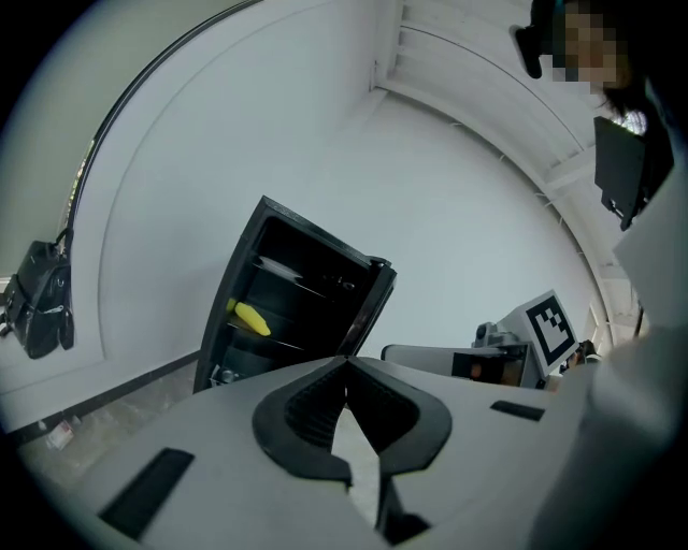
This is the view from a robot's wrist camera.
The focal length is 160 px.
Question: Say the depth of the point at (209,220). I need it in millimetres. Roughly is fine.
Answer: Around 546 millimeters

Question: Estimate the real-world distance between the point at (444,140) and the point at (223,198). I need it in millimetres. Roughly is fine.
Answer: Around 1681 millimeters

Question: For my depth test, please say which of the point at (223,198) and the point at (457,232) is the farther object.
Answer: The point at (457,232)

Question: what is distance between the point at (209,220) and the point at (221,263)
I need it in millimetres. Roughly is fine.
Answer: Around 201 millimeters

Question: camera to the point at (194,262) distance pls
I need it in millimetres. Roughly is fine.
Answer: Around 557 millimeters

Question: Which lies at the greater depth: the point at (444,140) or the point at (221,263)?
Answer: The point at (444,140)

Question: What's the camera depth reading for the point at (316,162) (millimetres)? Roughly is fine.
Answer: Around 1003 millimeters

